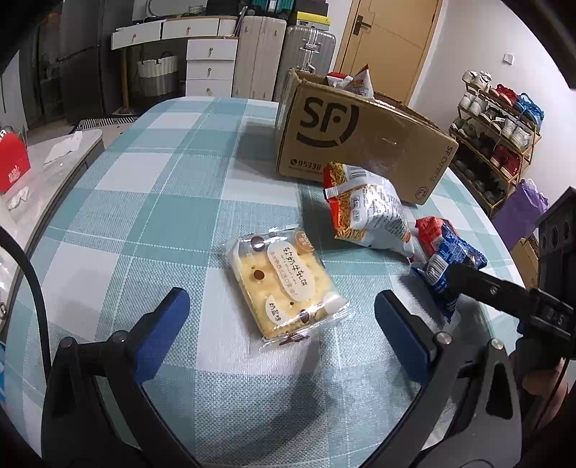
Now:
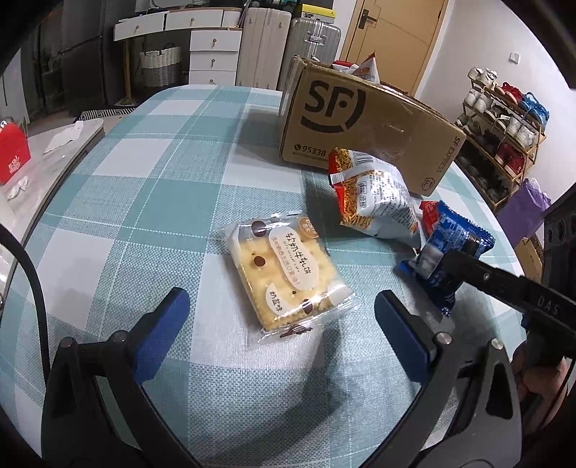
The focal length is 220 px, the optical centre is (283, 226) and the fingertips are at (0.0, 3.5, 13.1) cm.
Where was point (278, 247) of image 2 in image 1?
[276, 261]
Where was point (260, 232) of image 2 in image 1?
[259, 247]
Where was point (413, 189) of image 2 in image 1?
[407, 199]
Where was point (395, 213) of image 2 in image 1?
[388, 225]
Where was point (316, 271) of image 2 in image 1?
[312, 283]
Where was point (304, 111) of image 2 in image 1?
[300, 127]
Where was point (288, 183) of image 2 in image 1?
[285, 197]
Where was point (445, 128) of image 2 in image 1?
[437, 139]
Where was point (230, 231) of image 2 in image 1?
[231, 246]
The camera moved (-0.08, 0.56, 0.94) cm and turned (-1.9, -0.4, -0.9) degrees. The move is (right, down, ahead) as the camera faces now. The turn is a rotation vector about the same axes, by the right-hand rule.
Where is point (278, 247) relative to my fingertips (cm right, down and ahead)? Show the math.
Match in image 1: (276, 261)
Lens distortion: small
Without the rotation = (276, 261) rotated by (1.9, 0.4, 0.9) degrees = (277, 253)
Disparity in y = 253 - 247 = 6 px, too small to triangulate
Depth: about 14.7 cm
Right of the camera = (x - centre x) * depth / focal length = (278 - 283) * 14.7 / 220 = -0.3 cm
Down from the camera = (y - centre y) * depth / focal length = (247 - 226) * 14.7 / 220 = 1.4 cm
From the fingertips = (right, down, depth) - fingertips = (-0.3, 1.4, 14.7) - (0.0, 3.5, 13.1) = (-0.3, -2.1, 1.6) cm
Would the fingertips close on that exact spot? no
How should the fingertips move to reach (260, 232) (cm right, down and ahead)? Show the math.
Match in image 1: (259, 247)
Lens distortion: small
Without the rotation = (259, 247) rotated by (1.9, 0.4, 0.9) degrees = (260, 239)
Disparity in y = 239 - 232 = 7 px, too small to triangulate
Depth: about 15.2 cm
Right of the camera = (x - centre x) * depth / focal length = (260 - 283) * 15.2 / 220 = -1.6 cm
Down from the camera = (y - centre y) * depth / focal length = (232 - 226) * 15.2 / 220 = 0.4 cm
From the fingertips = (right, down, depth) - fingertips = (-1.6, 0.4, 15.2) - (0.0, 3.5, 13.1) = (-1.6, -3.1, 2.1) cm
Would the fingertips close on that exact spot? no
